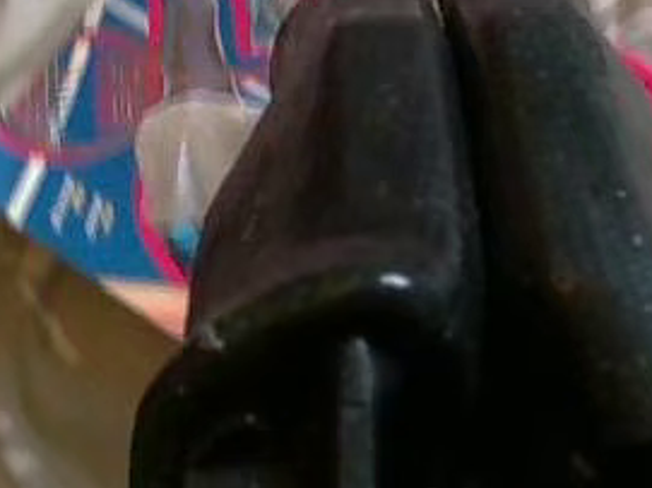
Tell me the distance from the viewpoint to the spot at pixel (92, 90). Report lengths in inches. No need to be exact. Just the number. 12
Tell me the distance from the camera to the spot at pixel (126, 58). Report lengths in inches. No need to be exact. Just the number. 12
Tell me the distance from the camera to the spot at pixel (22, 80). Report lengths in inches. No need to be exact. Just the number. 13
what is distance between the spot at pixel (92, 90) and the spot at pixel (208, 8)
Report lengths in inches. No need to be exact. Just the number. 2
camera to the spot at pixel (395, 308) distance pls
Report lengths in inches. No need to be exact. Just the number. 3
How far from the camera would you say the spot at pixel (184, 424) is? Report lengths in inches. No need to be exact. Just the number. 3
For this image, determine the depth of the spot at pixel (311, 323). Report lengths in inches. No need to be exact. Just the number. 3
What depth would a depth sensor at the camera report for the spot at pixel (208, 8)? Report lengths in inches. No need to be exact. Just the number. 12
